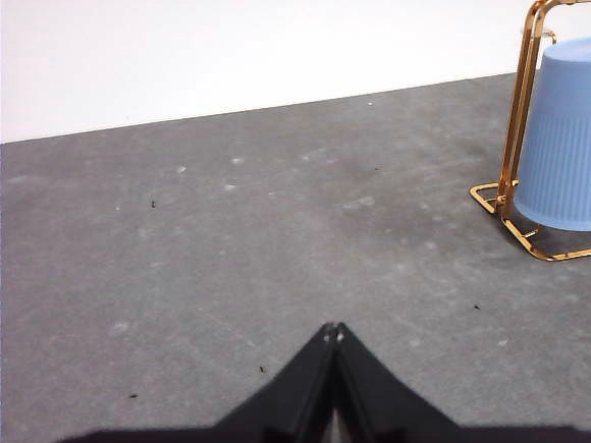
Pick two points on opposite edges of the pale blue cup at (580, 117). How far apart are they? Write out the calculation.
True span ≈ 12.3 cm
Edges: (576, 230), (584, 38)
Span in the image = sqrt((584 - 576)^2 + (230 - 38)^2) = 192 px
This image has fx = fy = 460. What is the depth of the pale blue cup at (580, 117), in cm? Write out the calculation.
Depth = focal length * true span / span in the image = 460 * 12.3 / 192 = 29.5 cm
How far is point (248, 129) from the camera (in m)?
0.643
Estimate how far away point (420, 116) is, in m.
0.640
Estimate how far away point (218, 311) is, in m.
0.328
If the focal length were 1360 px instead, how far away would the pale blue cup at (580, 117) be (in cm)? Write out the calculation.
Depth = focal length * true span / span in the image = 1360 * 12.3 / 192 = 87.1 cm
